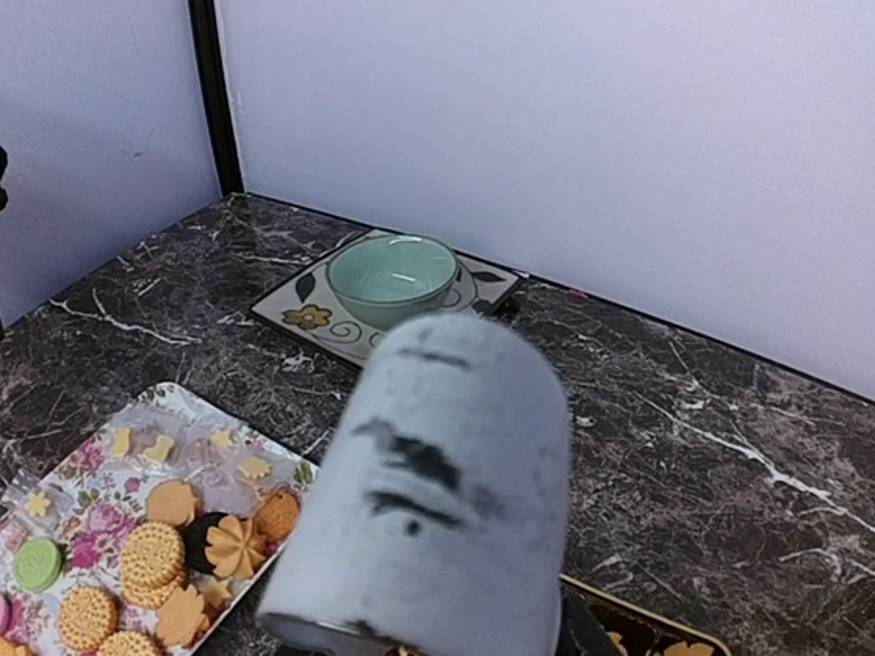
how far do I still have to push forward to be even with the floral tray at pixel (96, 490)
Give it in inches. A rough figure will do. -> Roughly 8 inches ahead of the tips.
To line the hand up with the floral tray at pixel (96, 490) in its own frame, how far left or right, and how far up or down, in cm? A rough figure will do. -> It's 28 centimetres to the left and 17 centimetres down in the gripper's frame.
